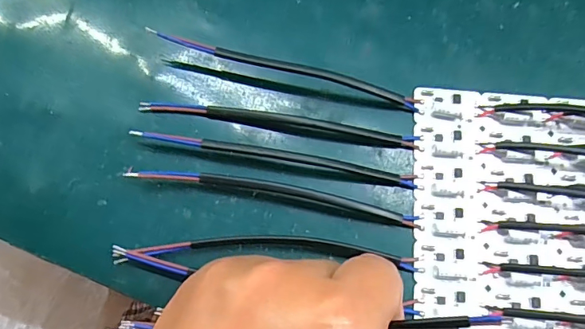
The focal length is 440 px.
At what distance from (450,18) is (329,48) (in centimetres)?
7.0

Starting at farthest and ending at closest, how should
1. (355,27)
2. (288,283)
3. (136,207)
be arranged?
(355,27)
(136,207)
(288,283)

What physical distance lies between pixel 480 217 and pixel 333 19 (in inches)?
4.98

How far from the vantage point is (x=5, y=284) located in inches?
14.46

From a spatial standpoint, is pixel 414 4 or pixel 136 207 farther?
pixel 414 4

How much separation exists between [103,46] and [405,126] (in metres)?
0.163

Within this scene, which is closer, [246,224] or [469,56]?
[246,224]

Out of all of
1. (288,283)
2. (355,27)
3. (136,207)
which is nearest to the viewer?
(288,283)

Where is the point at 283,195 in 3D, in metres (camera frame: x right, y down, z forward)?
(-0.005, 0.015, 0.217)

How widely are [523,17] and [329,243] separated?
165mm

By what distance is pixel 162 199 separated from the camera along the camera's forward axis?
0.213 metres

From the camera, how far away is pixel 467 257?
215 millimetres

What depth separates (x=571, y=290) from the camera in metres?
0.214

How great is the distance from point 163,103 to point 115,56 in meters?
0.038

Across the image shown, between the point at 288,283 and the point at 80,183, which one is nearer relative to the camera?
the point at 288,283

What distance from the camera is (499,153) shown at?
0.741 ft

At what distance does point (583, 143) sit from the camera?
0.232 metres

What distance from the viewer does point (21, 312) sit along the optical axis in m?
0.366

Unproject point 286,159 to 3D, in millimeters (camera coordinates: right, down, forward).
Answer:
(-3, -2, 221)

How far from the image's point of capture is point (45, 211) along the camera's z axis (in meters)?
0.207

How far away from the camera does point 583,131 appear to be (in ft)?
0.766

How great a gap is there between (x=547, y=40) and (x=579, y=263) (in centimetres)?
11.9

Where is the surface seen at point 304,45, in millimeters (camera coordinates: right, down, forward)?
(6, -62, 235)
